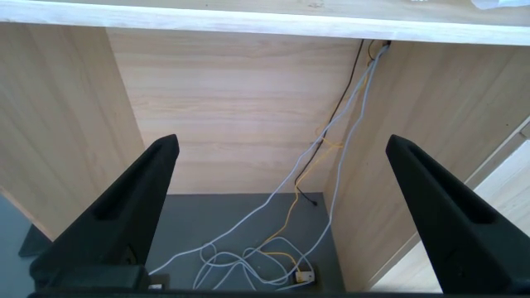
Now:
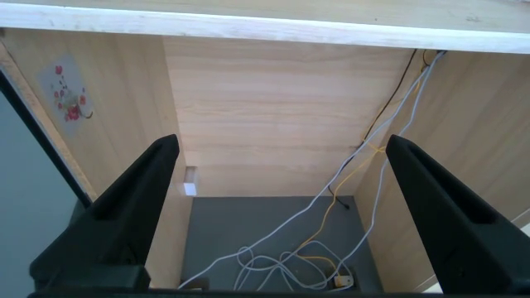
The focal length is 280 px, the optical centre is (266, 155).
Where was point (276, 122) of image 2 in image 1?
[232, 118]
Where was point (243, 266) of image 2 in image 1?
[204, 263]
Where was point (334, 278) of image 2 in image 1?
[294, 274]
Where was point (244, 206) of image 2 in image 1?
[211, 203]
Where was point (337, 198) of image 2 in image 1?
[304, 194]
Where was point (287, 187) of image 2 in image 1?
[254, 184]
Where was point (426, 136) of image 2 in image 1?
[375, 130]
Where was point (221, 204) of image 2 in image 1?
[188, 200]
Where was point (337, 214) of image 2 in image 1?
[301, 211]
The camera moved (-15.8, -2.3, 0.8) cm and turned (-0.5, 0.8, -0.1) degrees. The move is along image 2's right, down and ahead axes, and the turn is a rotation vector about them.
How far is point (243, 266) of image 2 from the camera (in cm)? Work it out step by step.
In image 1: (204, 263)
Lens distortion: small
Without the rotation = (204, 263) rotated by (0.5, -0.8, 0.1) degrees = (200, 260)
Shift in x = 200 - 243 = -43 px
Pixels from centre = 200 - 266 = -66 px
Depth = (focal length × move right - pixels from centre × move ahead) / shift = (280 × (-15.8) - (-66) × 0.8) / (-43) = (-4424 - (-52.8)) / (-43) = -4371.2 / (-43) = 101.7 cm
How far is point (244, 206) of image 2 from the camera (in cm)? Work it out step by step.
In image 1: (211, 203)
Lens distortion: small
Without the rotation = (211, 203) rotated by (0.5, -0.8, 0.1) degrees = (207, 201)
Shift in x = 207 - 244 = -37 px
Pixels from centre = 207 - 266 = -59 px
Depth = (focal length × move right - pixels from centre × move ahead) / shift = (280 × (-15.8) - (-59) × 0.8) / (-37) = (-4424 - (-47.2)) / (-37) = -4376.8 / (-37) = 118.3 cm
